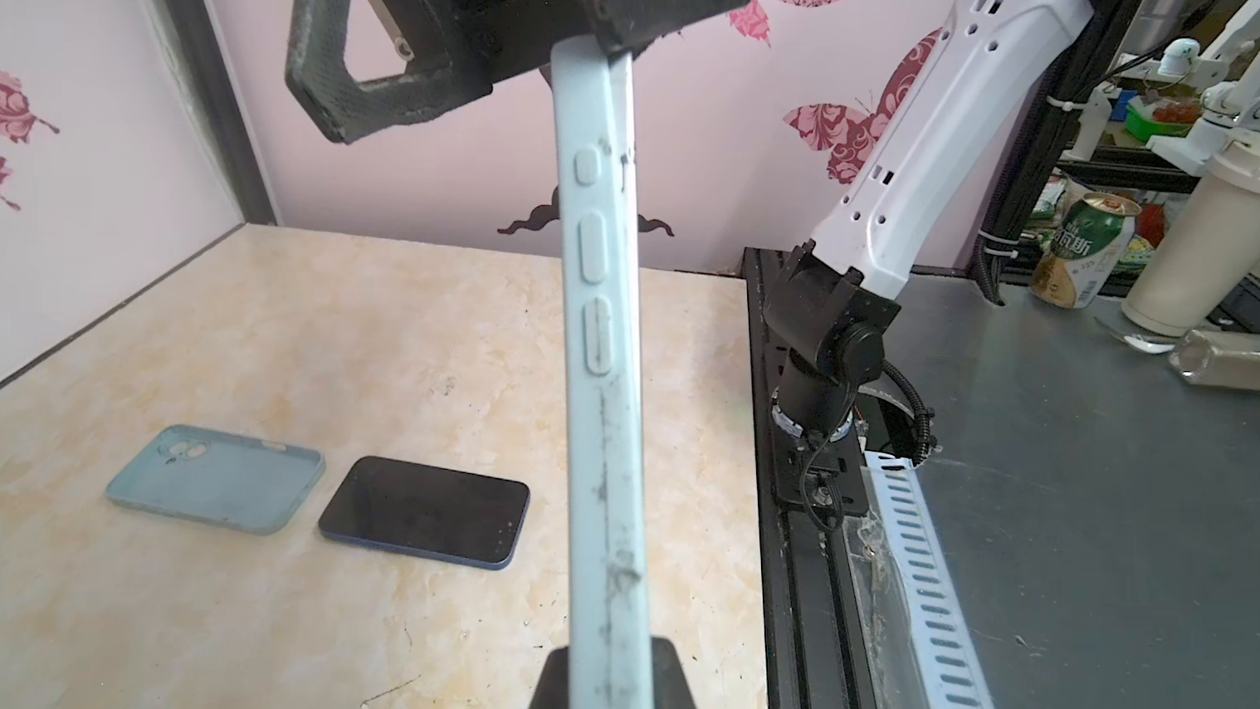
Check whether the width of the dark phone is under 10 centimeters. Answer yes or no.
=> yes
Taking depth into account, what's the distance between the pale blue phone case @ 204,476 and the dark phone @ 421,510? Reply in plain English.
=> Around 18.8 centimeters, point to point.
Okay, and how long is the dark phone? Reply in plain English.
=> I'd guess 14.9 centimeters.
